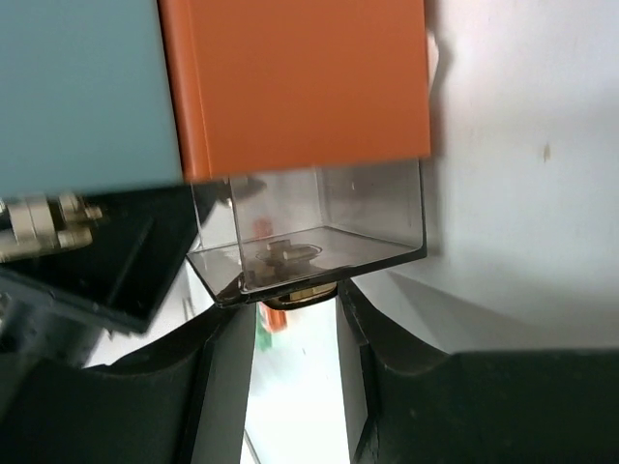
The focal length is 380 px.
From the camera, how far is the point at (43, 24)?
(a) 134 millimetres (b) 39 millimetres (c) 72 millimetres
c
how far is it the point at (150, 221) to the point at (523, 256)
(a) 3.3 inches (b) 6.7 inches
b
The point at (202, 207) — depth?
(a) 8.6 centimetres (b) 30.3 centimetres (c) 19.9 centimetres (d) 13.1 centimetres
c
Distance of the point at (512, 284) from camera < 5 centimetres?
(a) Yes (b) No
b
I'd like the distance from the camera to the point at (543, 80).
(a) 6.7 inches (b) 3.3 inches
b
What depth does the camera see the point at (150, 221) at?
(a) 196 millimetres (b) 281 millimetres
a
